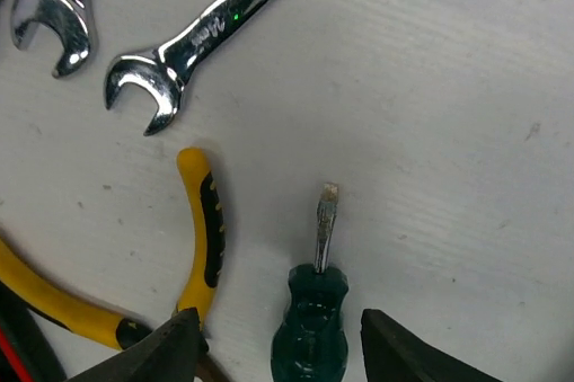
| gripper advance to level with the silver spanner at (x=200, y=40) | 8 centimeters. |
| forward reach from the fingertips to the green screwdriver at (x=310, y=339) | 1 centimeter. |
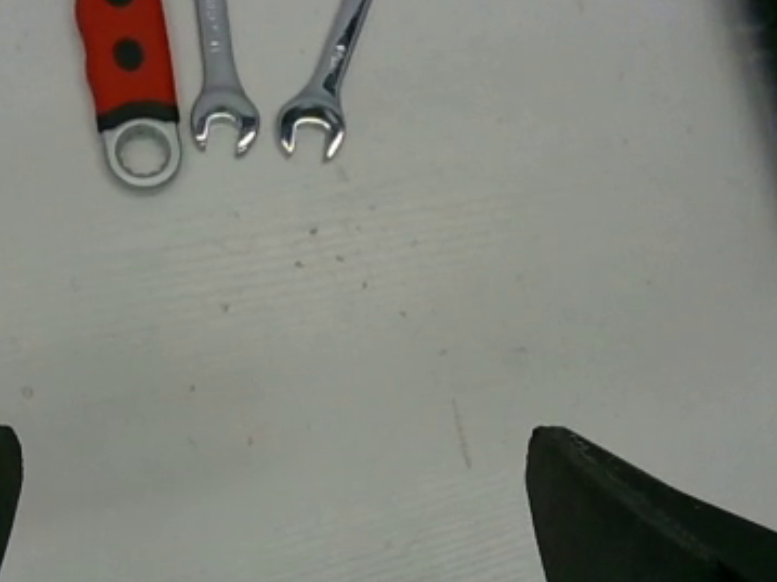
| gripper advance to level with the silver wrench at (x=204, y=5) | 26 centimeters. |
| forward reach from the fingertips to the red-handled wrench at (x=122, y=5) | 24 centimeters. |
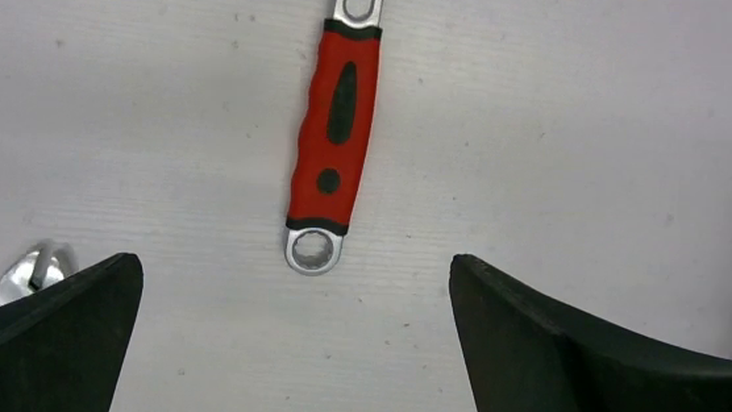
| gripper advance to level with the wrench at (x=336, y=137) | 11 centimeters. |
